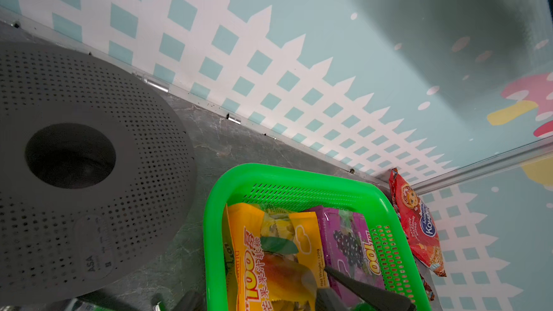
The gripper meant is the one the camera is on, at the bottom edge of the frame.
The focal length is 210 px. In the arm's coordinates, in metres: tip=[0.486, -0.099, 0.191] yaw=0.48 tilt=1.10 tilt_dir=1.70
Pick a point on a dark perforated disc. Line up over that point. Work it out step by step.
Dark perforated disc: pixel (82, 98)
Where the gripper would land: (180, 308)
Offset right in the image ≈ -0.118 m
Offset up in the image ≈ 0.154 m
Image right, in the arm's axes = (cos(yaw), sin(yaw)) = (cos(0.48), sin(0.48)) = (0.887, 0.462)
Image up, in the arm's axes = (-sin(yaw), cos(yaw)) = (-0.462, 0.887)
Move = offset right × image right + offset up × image up = -0.118 × (0.887, 0.462) + 0.154 × (-0.462, 0.887) = (-0.176, 0.082) m
Target = tip + move = (0.486, -0.099) + (-0.176, 0.082) = (0.310, -0.017) m
Length of the move = √((-0.176)² + 0.082²) = 0.194 m
Lined up before moving (within 0.02 m)? 0.194 ≥ 0.02, so no
